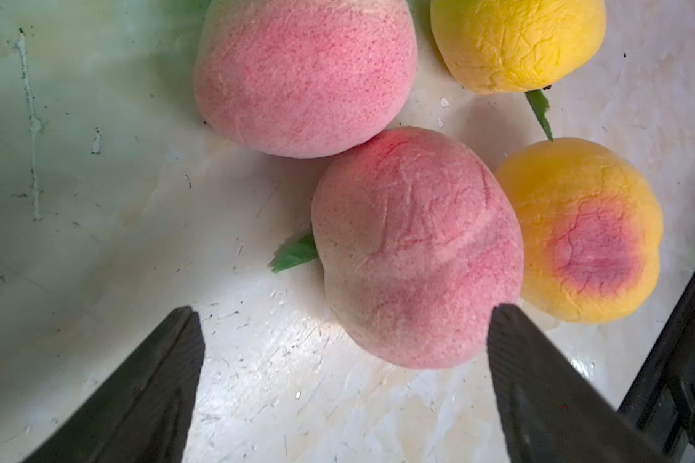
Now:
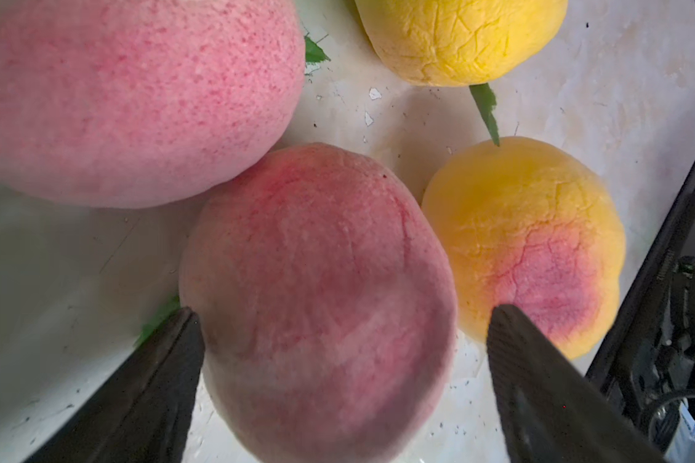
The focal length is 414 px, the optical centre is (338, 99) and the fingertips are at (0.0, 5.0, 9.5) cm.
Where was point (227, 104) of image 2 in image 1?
[382, 79]
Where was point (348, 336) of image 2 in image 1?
[450, 243]
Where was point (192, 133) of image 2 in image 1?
[361, 97]
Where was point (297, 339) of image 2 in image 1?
[415, 242]
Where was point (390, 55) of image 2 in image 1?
[463, 67]
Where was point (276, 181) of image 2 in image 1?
[391, 143]
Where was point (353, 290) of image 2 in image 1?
[453, 213]
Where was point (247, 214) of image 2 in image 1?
[373, 162]
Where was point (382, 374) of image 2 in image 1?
[473, 274]
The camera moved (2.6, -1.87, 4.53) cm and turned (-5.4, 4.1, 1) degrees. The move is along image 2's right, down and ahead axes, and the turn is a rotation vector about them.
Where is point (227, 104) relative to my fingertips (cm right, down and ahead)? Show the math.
In image 1: (382, 79)
Lens distortion: small
Without the rotation = (382, 79) rotated by (5.4, -4.1, -1) degrees = (352, 39)
Parallax in x = 352 - 227 = 125 px
Pixels from centre = 352 - 338 = 14 px
Depth = (focal length × move right - pixels from centre × move ahead) / parallax = (414 × 2.6 - 14 × 4.53) / 125 = (1076.4 - 63.42) / 125 = 1012.98 / 125 = 8.1 cm
Right of the camera = (x - centre x) × depth / focal length = (227 - 338) × 8.1 / 414 = -2.2 cm
Down from the camera = (y - centre y) × depth / focal length = (104 - 99) × 8.1 / 414 = 0.1 cm
From the fingertips = (right, down, depth) - fingertips = (-2.2, 0.1, 8.1) - (0.0, 5.0, 9.5) = (-2.2, -4.9, -1.4) cm
Is that point where the fingertips would close? no
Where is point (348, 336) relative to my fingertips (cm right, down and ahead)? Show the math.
In image 1: (450, 243)
Lens distortion: small
Without the rotation = (450, 243) rotated by (5.4, -4.1, -1) degrees = (418, 197)
Parallax in y = 197 - 336 = -139 px
Pixels from centre = 197 - 99 = 98 px
Depth = (focal length × move down - pixels from centre × move ahead) / parallax = (414 × (-1.87) - 98 × 4.53) / (-139) = (-774.18 - 443.94) / (-139) = -1218.12 / (-139) = 8.8 cm
Right of the camera ≈ 0.2 cm
Down from the camera ≈ 4.7 cm
From the fingertips = (right, down, depth) - fingertips = (0.2, 4.7, 8.8) - (0.0, 5.0, 9.5) = (0.2, -0.3, -0.7) cm
Is that point where the fingertips would close? yes
